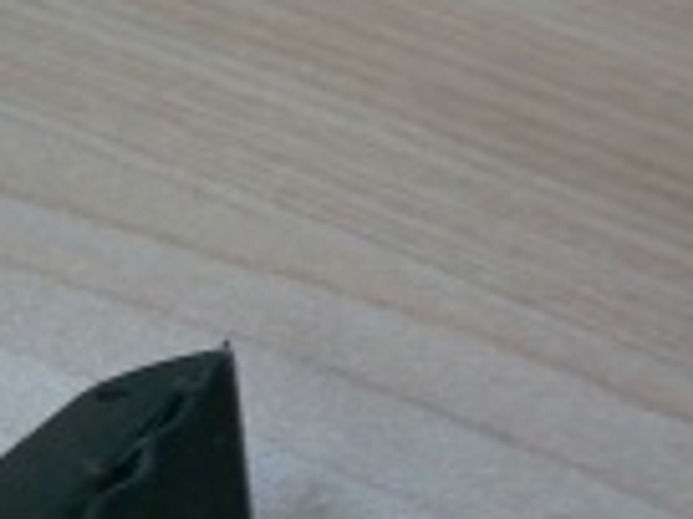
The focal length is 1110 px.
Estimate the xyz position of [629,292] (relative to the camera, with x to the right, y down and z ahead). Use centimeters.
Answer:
(2.9, 0.3, 11.0)

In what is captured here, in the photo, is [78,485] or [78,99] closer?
[78,485]

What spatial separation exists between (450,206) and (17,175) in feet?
0.157

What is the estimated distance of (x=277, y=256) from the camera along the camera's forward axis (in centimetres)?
12.2

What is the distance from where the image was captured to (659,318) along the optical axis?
10.8cm

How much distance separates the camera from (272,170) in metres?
0.128

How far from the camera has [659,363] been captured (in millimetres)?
106

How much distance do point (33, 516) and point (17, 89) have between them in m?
0.084

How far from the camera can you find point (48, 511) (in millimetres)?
68

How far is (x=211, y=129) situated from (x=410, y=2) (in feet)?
0.092

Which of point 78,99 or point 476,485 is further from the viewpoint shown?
point 78,99

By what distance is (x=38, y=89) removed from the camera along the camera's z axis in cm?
14.1

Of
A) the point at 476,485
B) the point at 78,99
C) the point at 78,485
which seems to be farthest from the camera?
the point at 78,99

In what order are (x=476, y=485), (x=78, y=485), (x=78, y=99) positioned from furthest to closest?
(x=78, y=99)
(x=476, y=485)
(x=78, y=485)

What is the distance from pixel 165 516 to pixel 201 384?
0.010 meters

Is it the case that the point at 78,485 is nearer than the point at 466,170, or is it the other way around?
the point at 78,485

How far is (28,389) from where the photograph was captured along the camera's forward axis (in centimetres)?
12.0

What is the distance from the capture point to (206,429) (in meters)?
0.083

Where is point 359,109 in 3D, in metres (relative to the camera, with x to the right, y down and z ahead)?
(0.002, -0.017, 0.130)

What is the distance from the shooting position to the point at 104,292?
124 millimetres

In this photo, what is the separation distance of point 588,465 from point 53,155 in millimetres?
70

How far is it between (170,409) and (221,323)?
1.52 inches

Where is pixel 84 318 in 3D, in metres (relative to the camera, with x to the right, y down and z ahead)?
(-0.025, 0.006, 0.123)
